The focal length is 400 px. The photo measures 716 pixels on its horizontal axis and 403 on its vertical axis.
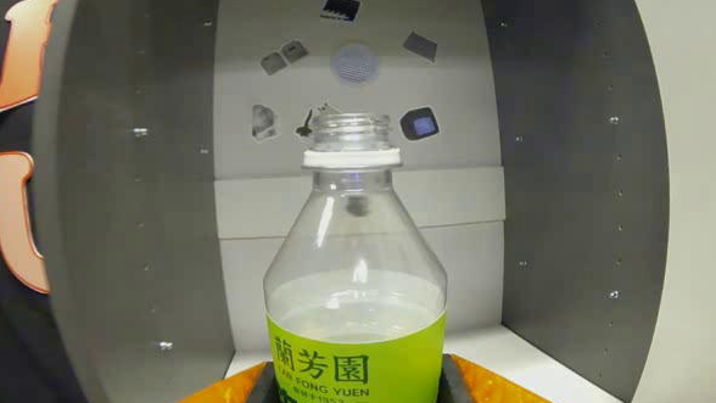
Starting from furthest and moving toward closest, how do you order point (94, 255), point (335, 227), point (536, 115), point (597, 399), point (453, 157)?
point (453, 157), point (536, 115), point (597, 399), point (94, 255), point (335, 227)

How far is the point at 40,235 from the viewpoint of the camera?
137 millimetres

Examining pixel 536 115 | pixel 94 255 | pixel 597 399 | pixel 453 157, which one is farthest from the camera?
pixel 453 157

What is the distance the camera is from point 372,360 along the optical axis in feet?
0.319

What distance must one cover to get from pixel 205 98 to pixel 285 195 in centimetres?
15.6

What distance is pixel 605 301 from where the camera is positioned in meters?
0.286

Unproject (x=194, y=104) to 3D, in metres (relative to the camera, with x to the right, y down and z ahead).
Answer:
(-0.164, -0.109, 0.353)

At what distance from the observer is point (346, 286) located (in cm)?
10.3

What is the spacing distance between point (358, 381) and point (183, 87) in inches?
12.82

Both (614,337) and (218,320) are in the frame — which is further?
(218,320)

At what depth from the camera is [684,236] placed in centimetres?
18.9

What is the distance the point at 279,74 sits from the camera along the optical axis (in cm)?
44.4

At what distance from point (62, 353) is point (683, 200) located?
3.242 feet

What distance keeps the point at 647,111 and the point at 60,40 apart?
37.5 cm

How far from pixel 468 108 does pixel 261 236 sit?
12.27 inches

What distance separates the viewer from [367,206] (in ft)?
0.366

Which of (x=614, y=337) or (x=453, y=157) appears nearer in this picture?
(x=614, y=337)

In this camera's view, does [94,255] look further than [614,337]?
No

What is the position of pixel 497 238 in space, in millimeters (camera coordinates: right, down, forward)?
(177, 54, 472)

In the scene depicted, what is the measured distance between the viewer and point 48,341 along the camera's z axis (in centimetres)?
57.4

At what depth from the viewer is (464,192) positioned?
1.514 feet

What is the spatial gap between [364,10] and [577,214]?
38.0cm

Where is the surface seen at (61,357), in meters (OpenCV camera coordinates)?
(-0.625, 0.386, 0.581)
